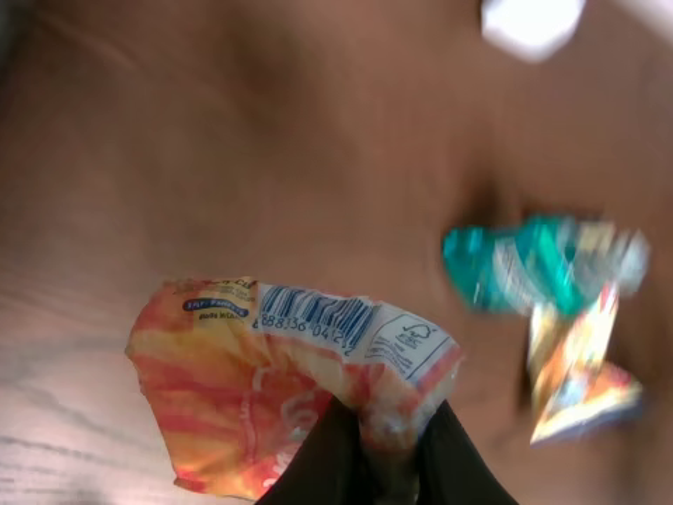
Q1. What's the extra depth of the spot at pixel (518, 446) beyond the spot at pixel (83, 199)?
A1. 10.9 centimetres

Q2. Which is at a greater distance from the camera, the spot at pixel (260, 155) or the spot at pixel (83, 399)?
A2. the spot at pixel (260, 155)

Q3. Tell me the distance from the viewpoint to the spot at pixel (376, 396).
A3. 7.4 centimetres

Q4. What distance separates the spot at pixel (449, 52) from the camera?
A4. 42.9 centimetres

